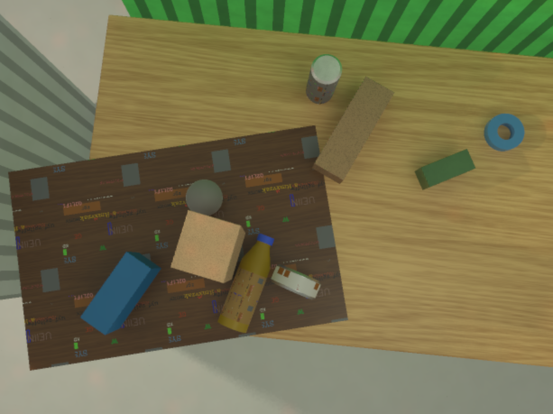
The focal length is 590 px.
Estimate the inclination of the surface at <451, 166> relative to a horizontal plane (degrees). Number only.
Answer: 0
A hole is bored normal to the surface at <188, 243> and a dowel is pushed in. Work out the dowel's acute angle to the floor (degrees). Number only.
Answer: 90
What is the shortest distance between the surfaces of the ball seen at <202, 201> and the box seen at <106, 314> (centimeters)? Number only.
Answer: 12
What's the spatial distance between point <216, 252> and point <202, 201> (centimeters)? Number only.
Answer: 19
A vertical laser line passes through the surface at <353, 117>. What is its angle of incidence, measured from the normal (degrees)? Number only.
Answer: 0
